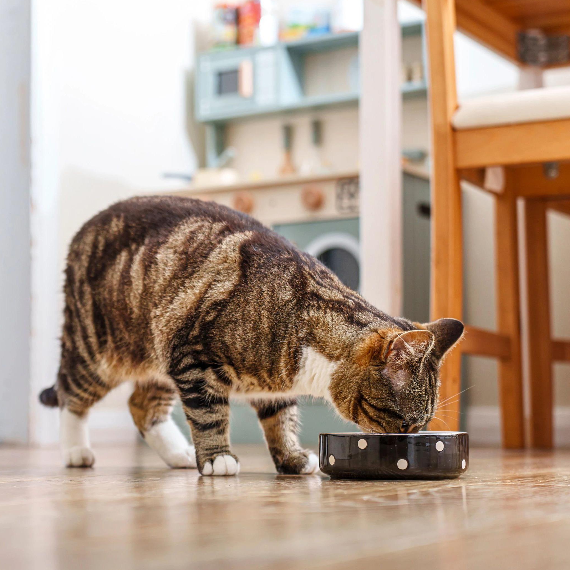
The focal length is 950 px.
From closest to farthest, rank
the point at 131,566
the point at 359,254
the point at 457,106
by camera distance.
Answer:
the point at 131,566
the point at 457,106
the point at 359,254

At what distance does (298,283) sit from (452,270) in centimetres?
67

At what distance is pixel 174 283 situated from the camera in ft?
5.16

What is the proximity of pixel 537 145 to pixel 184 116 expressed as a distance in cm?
255

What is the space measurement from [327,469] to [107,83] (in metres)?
2.68

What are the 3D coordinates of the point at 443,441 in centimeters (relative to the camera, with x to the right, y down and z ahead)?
(21, 21, 127)

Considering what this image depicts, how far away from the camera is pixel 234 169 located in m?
4.29

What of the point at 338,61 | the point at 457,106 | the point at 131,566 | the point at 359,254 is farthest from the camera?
the point at 338,61

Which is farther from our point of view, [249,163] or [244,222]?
[249,163]

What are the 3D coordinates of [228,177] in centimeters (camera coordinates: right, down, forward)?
(-23, -43, 380)

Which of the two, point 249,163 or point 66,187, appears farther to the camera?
point 249,163

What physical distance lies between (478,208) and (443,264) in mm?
1388

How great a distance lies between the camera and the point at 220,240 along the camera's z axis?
158 centimetres

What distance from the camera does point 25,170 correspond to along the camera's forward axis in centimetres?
316

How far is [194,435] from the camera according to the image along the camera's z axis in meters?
1.48

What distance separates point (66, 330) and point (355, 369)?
66 centimetres

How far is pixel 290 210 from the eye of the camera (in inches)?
130

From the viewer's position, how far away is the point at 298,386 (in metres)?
1.47

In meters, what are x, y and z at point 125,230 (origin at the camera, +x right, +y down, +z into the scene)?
(-0.29, -0.10, 1.72)

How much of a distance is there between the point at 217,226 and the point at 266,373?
0.97 ft

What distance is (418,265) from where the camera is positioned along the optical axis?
3.19 metres

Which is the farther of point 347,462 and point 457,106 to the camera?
point 457,106

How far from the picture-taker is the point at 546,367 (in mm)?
2657
